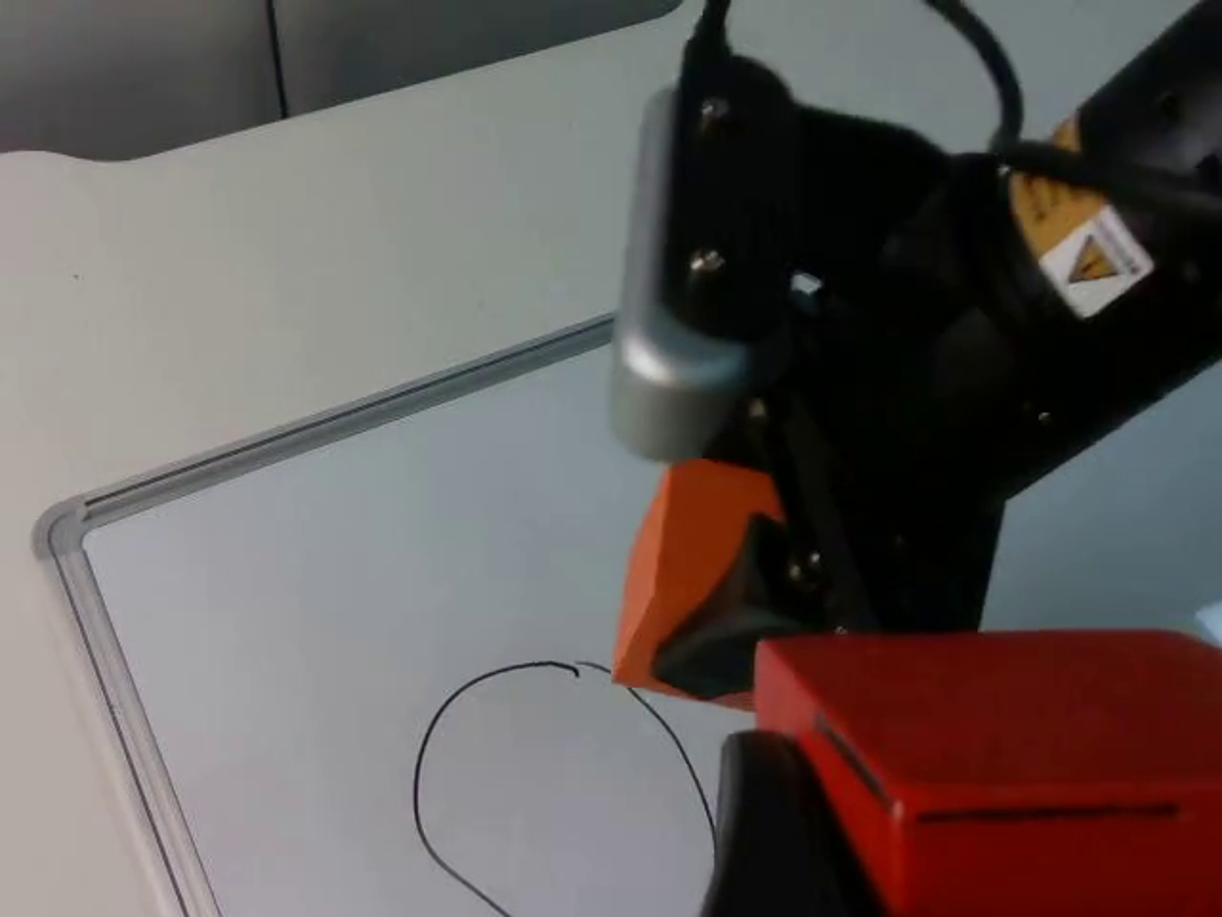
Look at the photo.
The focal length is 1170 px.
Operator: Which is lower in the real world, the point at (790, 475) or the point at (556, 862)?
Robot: point at (556, 862)
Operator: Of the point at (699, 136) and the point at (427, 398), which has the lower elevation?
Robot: point at (427, 398)
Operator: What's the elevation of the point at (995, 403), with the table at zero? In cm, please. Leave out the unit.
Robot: 25.5
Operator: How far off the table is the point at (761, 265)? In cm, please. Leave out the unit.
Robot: 28.7
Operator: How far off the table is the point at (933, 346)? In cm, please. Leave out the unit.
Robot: 25.8
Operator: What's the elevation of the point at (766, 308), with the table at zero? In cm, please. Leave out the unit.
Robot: 28.6
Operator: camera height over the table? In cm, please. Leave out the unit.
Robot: 43.5
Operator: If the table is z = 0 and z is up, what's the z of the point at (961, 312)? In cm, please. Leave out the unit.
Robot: 26.6
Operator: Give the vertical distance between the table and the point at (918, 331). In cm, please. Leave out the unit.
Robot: 25.8
